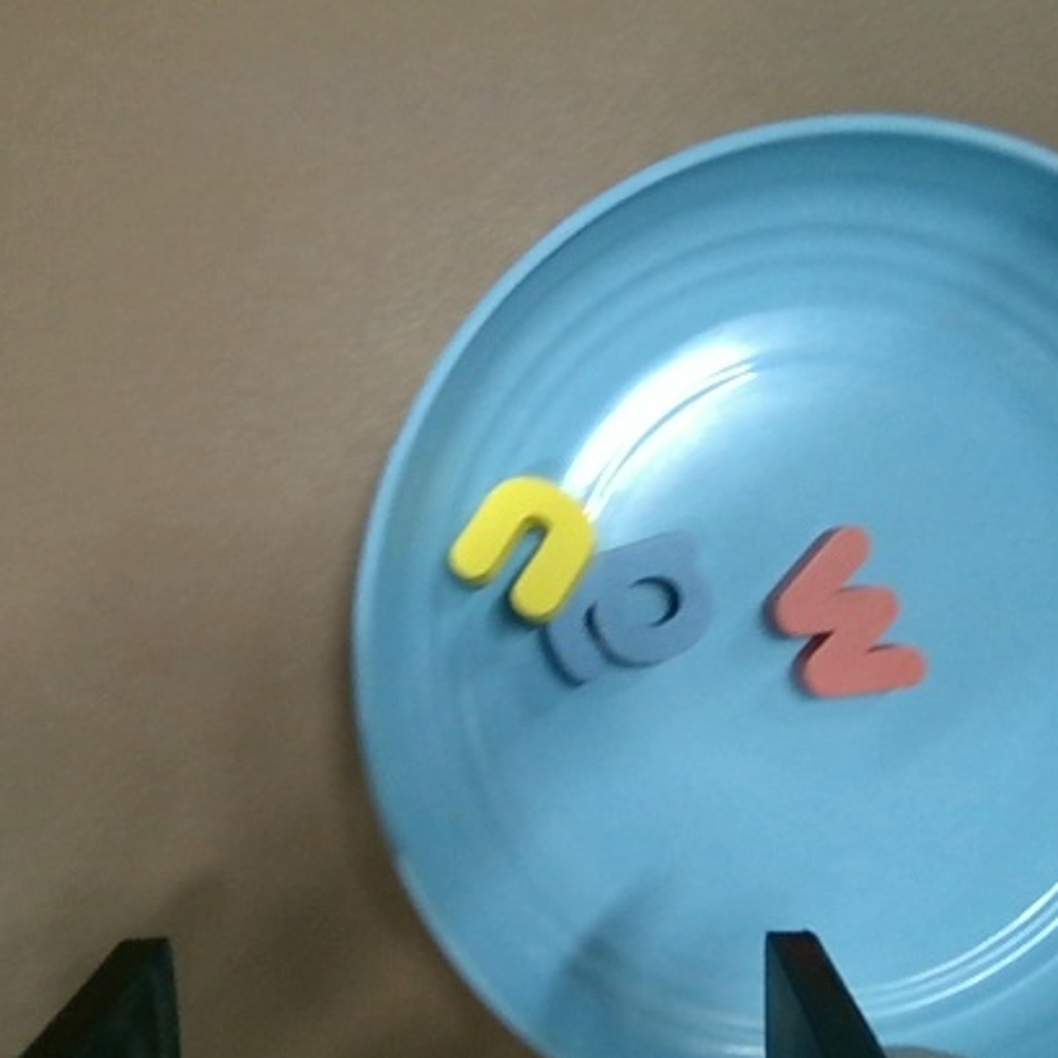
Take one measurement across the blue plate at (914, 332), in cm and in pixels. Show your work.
True size ~ 18.4 cm
Opposite edges: (777, 128), (911, 1044)
Apparent size = sqrt((911 - 777)**2 + (1044 - 128)**2) = 926 px
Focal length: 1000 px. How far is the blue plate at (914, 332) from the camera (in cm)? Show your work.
Distance from the camera = focal length * true size / apparent size = 1000 * 18.4 / 926 = 19.9 cm
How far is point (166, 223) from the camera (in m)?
0.191
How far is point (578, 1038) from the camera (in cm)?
18.7
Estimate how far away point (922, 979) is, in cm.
21.1
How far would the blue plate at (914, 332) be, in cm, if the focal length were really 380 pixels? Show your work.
Distance from the camera = focal length * true size / apparent size = 380 * 18.4 / 926 = 7.6 cm
